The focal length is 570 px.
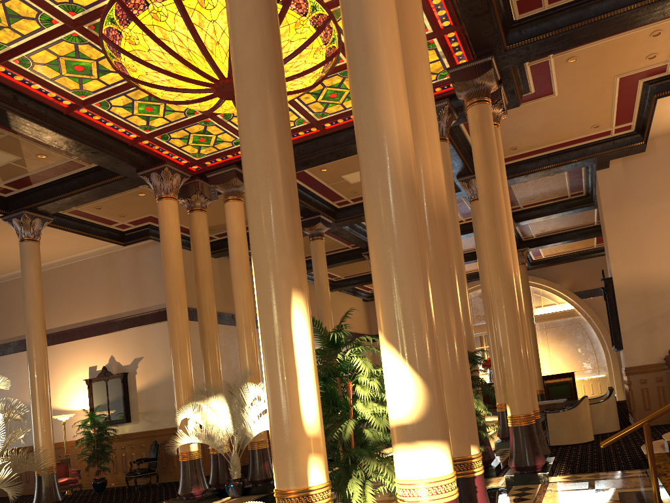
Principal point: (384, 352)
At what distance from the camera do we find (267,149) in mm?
3672

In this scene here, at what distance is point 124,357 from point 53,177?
547 cm

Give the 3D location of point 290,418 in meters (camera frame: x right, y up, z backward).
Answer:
(-0.55, -0.41, -3.54)

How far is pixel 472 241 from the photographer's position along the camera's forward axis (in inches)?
757

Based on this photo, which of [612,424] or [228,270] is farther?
[228,270]

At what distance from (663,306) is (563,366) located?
1149 centimetres

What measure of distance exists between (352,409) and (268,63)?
2.45 m

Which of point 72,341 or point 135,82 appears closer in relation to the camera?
point 135,82

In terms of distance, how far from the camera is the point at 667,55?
9.09 metres

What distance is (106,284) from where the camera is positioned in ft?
49.5

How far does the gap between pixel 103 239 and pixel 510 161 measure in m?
9.55

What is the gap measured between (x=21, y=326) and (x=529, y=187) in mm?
14446

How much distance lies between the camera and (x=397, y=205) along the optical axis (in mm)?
3342

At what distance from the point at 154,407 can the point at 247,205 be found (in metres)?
11.9

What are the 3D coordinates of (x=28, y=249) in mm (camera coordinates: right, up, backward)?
(-6910, 2030, -11141)

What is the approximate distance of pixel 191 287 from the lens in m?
14.9

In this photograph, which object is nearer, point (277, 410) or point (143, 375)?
point (277, 410)

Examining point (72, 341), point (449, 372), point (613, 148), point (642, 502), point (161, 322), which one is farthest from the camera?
point (72, 341)

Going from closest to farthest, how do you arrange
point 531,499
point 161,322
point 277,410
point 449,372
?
point 277,410
point 449,372
point 531,499
point 161,322

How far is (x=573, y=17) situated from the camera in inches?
297

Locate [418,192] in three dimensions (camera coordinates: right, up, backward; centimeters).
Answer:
(22, 97, -346)

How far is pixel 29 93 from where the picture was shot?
777cm

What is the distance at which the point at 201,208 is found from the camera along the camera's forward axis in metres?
10.8
